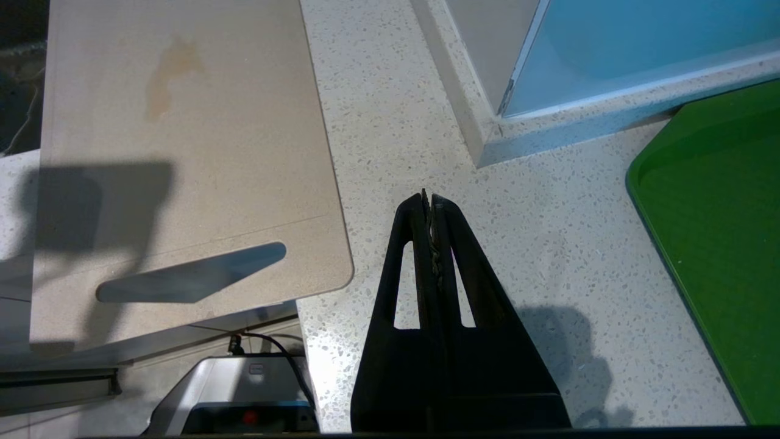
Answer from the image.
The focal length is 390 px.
**Jaw opening for the slot handle seen at (189, 278), in m? No need to be exact.**
0.03 metres

**Report the depth value at the green tray seen at (718, 244). Give it in m. No need to be exact.**
It's roughly 0.30 metres from the lens.

**I'd like the real length of the slot handle seen at (189, 278), please. Give it in m. No need to be exact.**
0.14 metres end to end.

